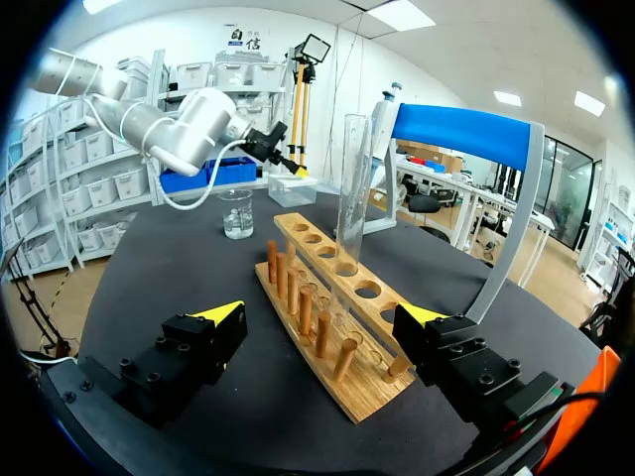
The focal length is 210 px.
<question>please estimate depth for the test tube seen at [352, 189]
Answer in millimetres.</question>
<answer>143 millimetres.</answer>
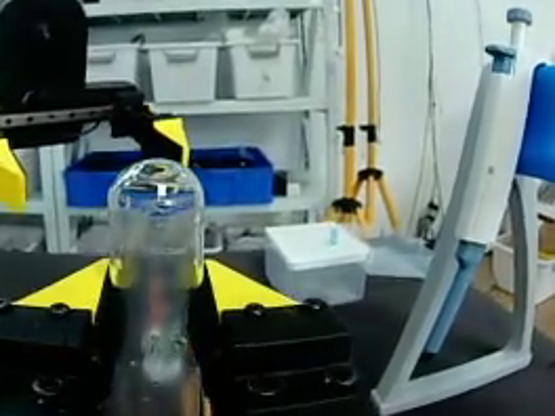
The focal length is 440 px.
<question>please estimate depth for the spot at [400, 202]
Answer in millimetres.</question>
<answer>2601 millimetres.</answer>
